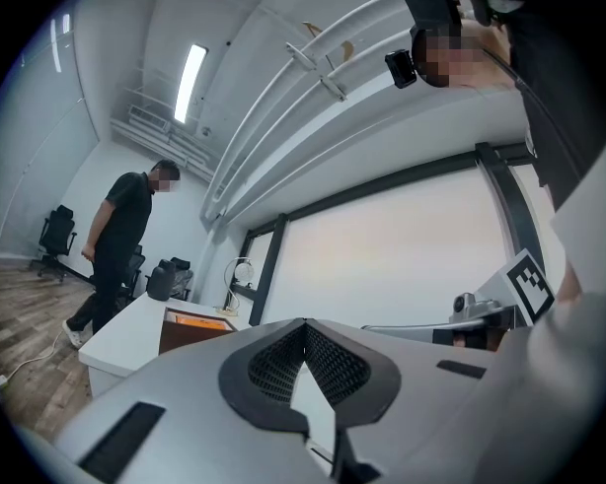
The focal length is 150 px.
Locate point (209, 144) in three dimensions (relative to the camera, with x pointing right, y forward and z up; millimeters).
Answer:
(-1851, 2386, 1961)

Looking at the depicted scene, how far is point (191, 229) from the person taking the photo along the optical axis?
258.6 cm

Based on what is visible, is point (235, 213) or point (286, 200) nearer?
point (286, 200)

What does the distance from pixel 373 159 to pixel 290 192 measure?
0.698 metres

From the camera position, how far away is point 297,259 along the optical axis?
50.14 inches

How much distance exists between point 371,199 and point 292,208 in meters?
0.769

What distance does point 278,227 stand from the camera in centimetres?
154.2

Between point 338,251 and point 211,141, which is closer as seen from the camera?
point 338,251

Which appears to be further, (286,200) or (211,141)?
(211,141)

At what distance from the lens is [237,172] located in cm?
140.1

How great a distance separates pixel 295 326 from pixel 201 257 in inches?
110.07

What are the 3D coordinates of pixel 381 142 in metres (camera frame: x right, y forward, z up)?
(0.419, 0.662, 0.537)

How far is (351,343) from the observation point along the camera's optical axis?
71 millimetres

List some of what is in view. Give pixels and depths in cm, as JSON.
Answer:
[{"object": "holder", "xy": [191, 329], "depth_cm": 28.4}]

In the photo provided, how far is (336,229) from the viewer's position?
109.9 cm

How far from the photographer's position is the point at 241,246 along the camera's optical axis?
2183 millimetres

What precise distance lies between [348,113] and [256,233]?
1.718 m

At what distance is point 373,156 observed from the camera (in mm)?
756
